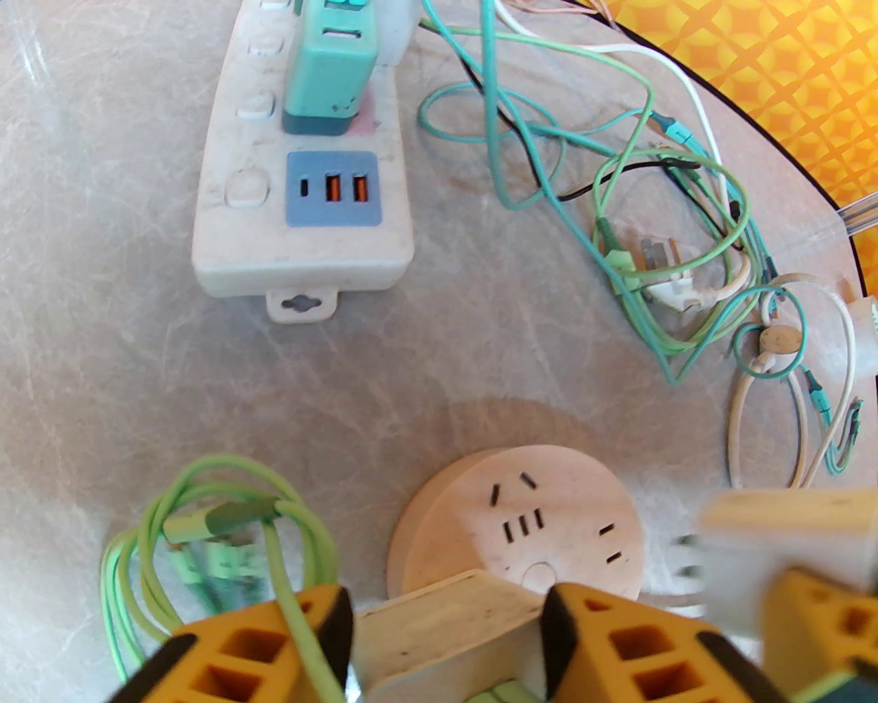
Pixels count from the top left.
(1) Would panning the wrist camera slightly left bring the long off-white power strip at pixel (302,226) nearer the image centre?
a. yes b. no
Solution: a.
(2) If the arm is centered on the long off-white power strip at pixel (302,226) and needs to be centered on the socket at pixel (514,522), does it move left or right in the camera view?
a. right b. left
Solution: a.
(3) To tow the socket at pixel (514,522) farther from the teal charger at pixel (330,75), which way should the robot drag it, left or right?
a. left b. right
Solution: b.
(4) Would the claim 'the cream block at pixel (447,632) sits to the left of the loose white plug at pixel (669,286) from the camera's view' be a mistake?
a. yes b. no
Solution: b.
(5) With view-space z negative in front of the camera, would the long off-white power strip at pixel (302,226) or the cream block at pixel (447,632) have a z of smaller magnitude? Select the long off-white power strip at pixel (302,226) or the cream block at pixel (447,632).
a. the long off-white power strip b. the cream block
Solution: b.
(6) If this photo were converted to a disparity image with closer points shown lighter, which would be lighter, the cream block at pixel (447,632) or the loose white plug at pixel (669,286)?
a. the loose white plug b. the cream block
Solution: b.
